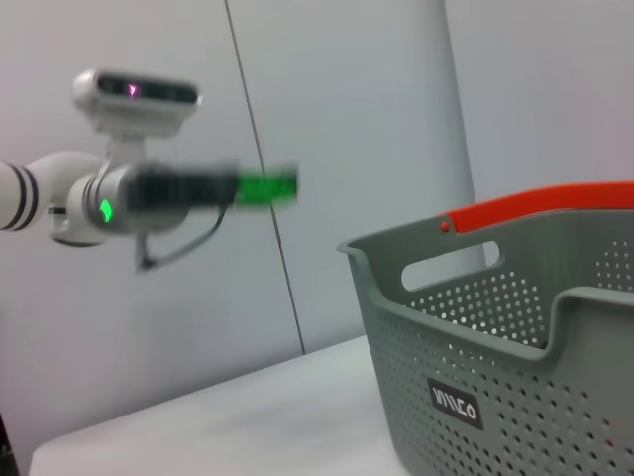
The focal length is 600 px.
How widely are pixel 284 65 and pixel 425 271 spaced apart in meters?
0.38

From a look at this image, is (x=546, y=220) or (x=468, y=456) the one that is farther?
(x=546, y=220)

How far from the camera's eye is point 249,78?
32.64 inches

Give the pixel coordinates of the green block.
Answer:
(267,186)

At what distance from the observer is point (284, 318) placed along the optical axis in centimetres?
89.3

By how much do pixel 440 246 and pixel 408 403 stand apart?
17.3 cm

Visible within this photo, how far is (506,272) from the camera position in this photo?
1.978ft

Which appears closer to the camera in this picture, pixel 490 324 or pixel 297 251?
pixel 490 324

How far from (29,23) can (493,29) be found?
0.59m

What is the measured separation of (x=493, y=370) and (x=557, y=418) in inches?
1.69

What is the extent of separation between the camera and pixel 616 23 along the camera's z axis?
628mm

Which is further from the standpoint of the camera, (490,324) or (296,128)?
(296,128)

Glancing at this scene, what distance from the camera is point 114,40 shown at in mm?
768

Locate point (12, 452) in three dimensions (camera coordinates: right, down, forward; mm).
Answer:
(-418, 287, 814)

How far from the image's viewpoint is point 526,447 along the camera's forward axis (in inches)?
12.86

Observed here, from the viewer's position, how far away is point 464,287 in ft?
1.95

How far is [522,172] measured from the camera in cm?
82.4

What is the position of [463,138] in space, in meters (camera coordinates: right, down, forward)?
(0.221, -0.160, 0.949)
